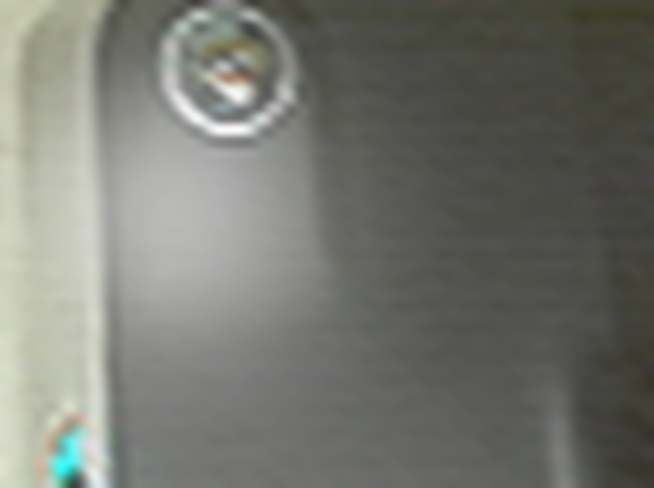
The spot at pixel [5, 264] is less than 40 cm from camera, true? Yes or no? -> no
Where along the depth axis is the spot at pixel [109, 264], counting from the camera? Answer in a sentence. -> It's about 37.6 cm away.
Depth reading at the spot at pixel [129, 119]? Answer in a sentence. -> It's roughly 37.8 cm from the lens.
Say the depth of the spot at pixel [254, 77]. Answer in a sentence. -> The depth is 38.0 cm.
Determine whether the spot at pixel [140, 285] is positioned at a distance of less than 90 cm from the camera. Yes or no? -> yes
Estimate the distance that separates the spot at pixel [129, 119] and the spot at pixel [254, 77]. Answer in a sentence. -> It's about 5.0 cm.
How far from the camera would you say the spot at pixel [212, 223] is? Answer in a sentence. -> Its depth is about 38.4 cm.
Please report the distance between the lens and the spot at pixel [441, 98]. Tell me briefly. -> 41.2 cm or so.
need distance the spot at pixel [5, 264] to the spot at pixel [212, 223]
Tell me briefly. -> Approximately 30.1 cm.
